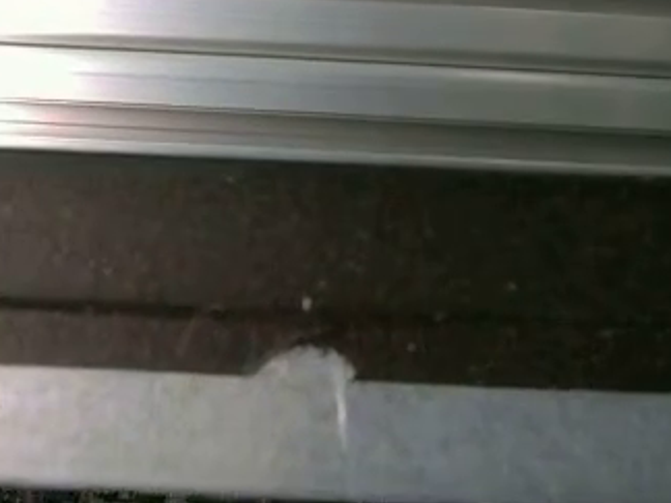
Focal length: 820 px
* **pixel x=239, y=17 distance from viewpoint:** 21.7 cm
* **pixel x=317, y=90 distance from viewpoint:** 22.0 cm
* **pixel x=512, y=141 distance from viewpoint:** 22.0 cm
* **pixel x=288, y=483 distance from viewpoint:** 4.6 cm
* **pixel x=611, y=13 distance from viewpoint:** 21.3 cm
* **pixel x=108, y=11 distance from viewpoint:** 21.8 cm
